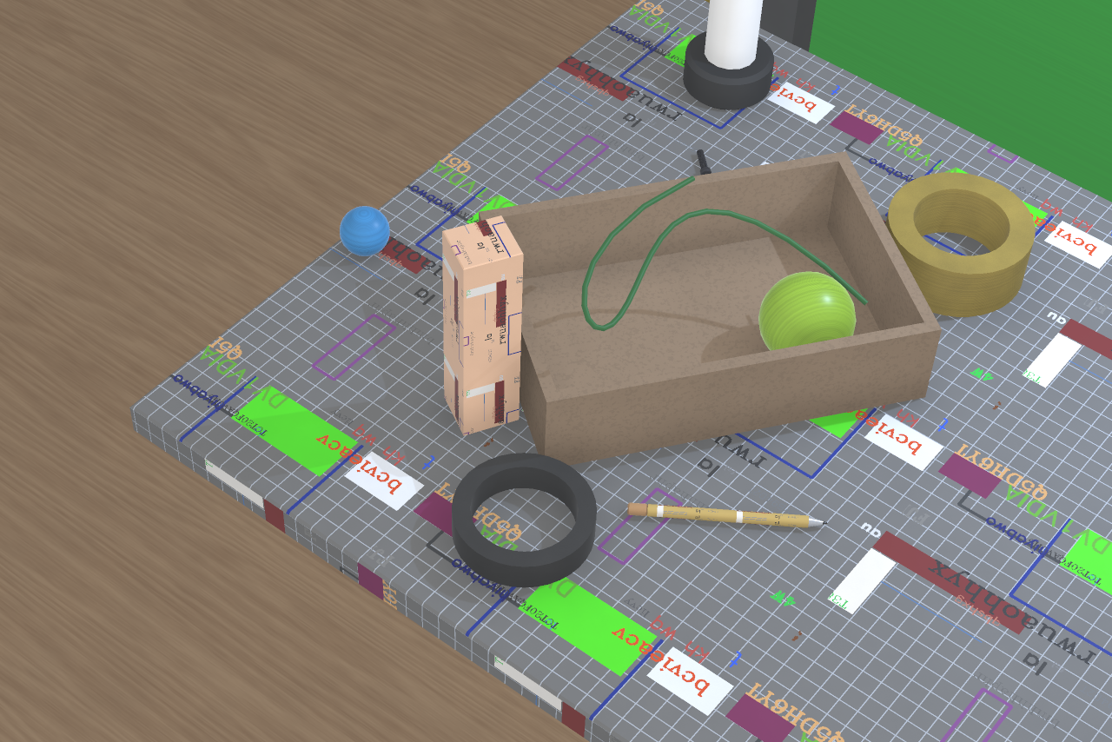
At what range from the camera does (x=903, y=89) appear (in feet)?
7.473

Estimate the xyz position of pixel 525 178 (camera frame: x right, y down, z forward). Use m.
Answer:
(-0.026, -0.160, 1.755)

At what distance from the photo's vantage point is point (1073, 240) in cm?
172.6

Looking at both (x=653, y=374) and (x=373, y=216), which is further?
(x=373, y=216)

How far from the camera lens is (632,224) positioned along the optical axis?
1.660m

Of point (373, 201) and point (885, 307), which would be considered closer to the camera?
point (885, 307)

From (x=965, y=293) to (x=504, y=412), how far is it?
0.377m

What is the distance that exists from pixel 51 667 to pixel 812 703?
4.254 feet

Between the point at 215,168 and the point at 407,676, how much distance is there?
3.021 ft

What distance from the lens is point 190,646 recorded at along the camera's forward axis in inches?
97.89

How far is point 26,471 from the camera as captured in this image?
2.656 metres

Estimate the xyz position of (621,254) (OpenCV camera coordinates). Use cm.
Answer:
(5.2, -9.3, 168.1)

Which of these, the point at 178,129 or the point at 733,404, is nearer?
the point at 733,404

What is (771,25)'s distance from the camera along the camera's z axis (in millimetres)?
2991

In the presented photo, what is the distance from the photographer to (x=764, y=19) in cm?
299.2

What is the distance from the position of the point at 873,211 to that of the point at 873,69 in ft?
2.276

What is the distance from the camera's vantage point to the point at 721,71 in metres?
1.801
